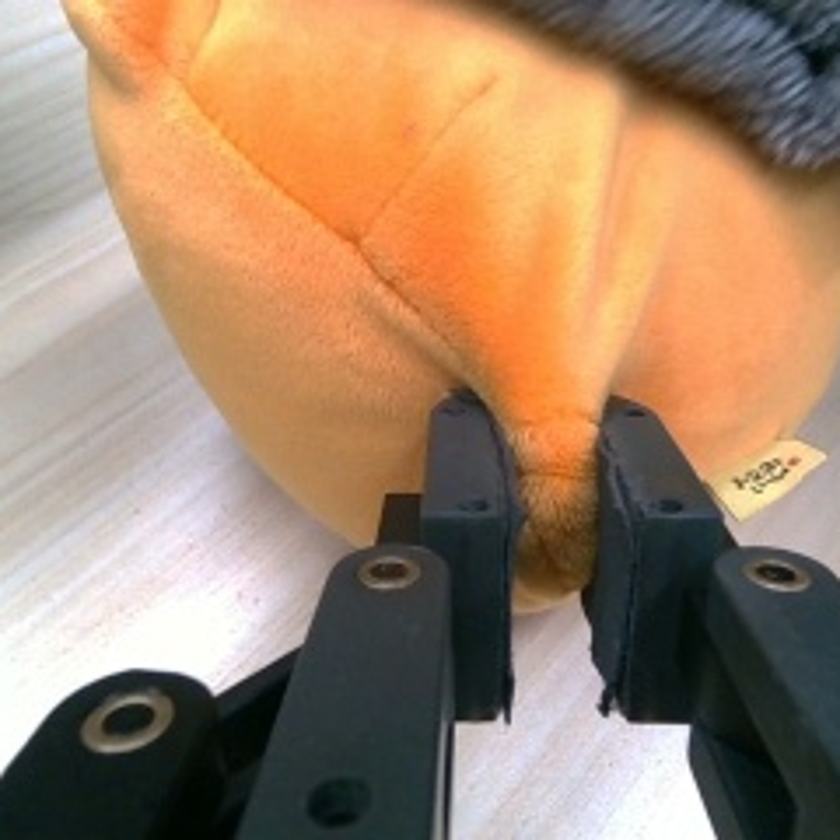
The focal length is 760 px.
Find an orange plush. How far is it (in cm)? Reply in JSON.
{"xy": [432, 215], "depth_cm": 10.3}
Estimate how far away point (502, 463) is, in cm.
8.8
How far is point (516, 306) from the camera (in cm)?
9.5
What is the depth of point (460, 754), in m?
0.140
